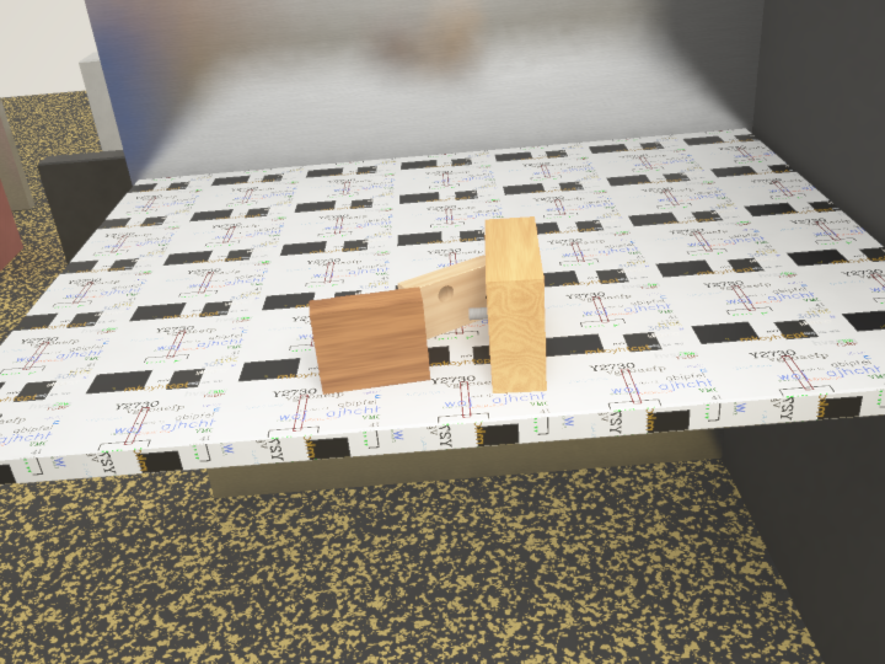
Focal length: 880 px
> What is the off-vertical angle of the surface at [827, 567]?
0 deg
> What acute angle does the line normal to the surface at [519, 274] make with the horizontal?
88 deg
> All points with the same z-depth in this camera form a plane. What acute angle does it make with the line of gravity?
29 deg
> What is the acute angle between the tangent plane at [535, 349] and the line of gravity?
0 deg
